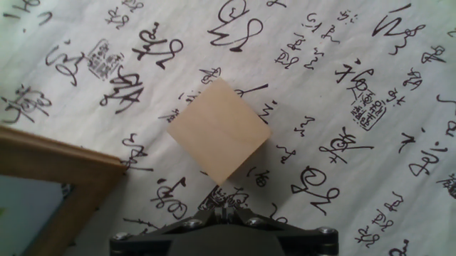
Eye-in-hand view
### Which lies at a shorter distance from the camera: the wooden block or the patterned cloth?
The wooden block.

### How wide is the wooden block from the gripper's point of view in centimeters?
5.9 centimeters.

